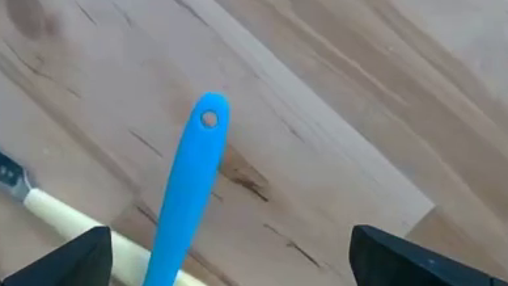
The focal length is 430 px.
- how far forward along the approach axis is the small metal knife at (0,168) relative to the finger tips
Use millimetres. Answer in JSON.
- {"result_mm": 99}
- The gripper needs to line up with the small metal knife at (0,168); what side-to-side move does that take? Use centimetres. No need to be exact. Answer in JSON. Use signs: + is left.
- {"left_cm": 11}
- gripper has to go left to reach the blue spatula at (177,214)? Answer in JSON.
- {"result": true}
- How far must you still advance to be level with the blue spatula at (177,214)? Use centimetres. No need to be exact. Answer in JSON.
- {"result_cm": 6}
